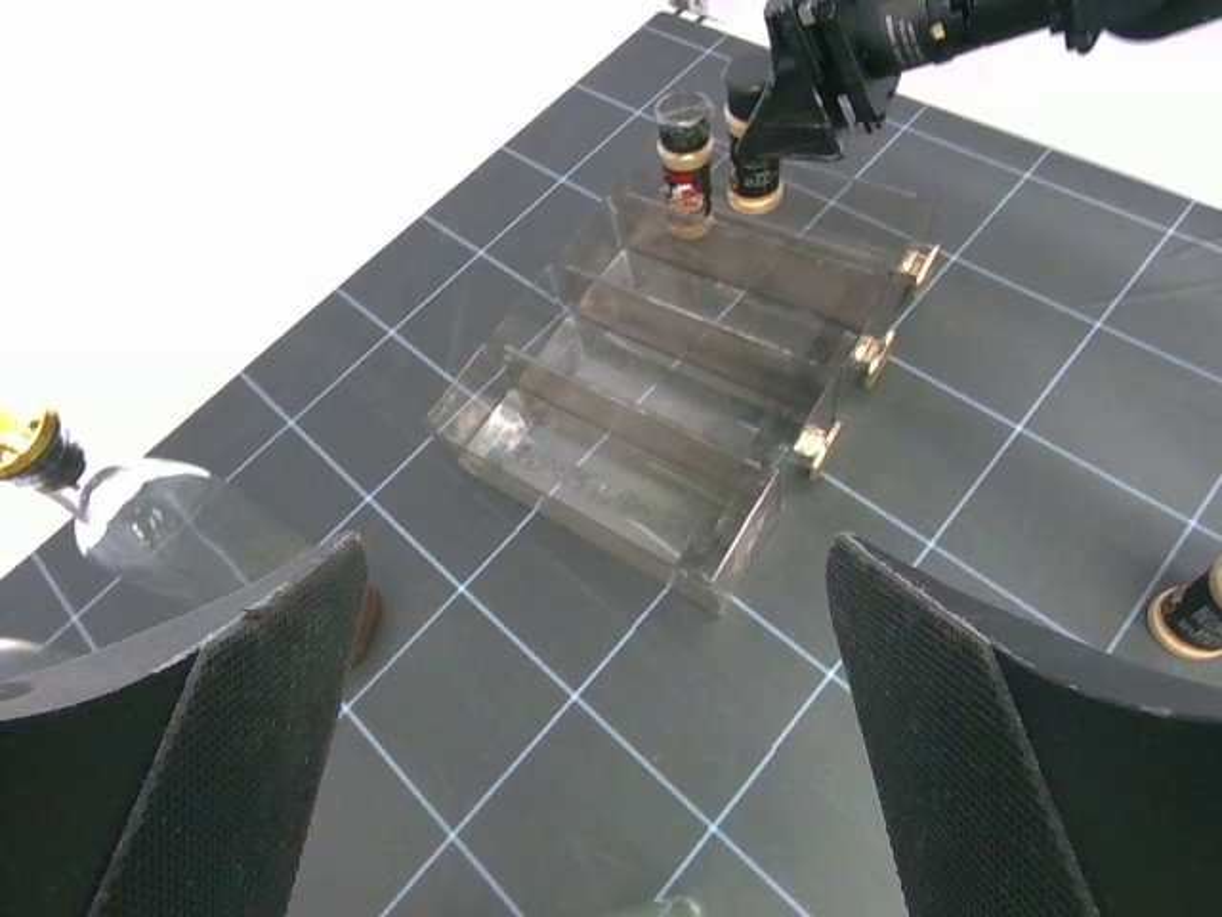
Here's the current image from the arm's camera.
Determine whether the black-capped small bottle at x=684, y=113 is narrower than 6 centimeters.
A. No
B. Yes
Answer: B. Yes
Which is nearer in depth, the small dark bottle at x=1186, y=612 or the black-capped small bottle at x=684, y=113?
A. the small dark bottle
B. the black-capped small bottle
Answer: A. the small dark bottle
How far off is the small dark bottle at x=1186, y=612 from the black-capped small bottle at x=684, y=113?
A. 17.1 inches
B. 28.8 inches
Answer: A. 17.1 inches
